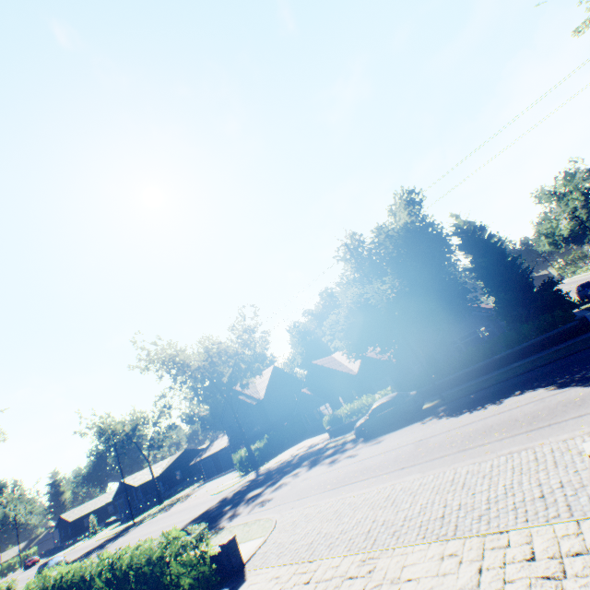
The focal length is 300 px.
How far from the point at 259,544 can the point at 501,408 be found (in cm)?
1054

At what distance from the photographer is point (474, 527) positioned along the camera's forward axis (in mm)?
5977

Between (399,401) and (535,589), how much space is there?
14331 mm

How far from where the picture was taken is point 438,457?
403 inches

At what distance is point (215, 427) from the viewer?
243ft

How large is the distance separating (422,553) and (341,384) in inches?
1206

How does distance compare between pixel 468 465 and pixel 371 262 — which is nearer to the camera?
pixel 468 465

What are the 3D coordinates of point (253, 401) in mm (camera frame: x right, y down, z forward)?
(-6061, 15385, 42625)

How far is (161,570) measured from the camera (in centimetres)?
935

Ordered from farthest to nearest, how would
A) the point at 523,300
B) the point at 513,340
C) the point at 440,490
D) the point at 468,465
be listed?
1. the point at 523,300
2. the point at 513,340
3. the point at 468,465
4. the point at 440,490

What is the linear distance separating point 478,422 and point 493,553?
742cm

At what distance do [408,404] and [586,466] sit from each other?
1205cm

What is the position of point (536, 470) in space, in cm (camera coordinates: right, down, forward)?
(545, 397, 667)

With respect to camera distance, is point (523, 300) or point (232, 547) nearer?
point (232, 547)

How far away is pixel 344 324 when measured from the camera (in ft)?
74.7

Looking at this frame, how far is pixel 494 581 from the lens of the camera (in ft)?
15.1

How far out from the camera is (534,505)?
570 centimetres

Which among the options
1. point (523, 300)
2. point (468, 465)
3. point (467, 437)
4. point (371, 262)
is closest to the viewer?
point (468, 465)

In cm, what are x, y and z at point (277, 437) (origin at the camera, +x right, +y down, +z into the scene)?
(-215, 1798, 3725)

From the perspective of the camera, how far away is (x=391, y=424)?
59.5 ft

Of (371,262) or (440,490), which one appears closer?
(440,490)

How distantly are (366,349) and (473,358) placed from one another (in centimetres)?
701

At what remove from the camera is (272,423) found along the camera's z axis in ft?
139
